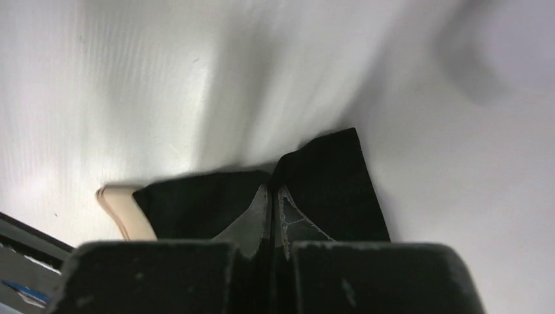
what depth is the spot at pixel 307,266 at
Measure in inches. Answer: Around 1.3 in.
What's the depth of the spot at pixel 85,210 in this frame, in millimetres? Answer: 221 mm from the camera.
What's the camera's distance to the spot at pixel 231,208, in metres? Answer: Approximately 0.181 m.
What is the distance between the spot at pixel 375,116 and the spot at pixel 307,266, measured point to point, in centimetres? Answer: Around 11.7 cm, point to point.
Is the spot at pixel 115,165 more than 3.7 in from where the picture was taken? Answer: yes
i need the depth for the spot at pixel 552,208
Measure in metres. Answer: 0.137 m from the camera.
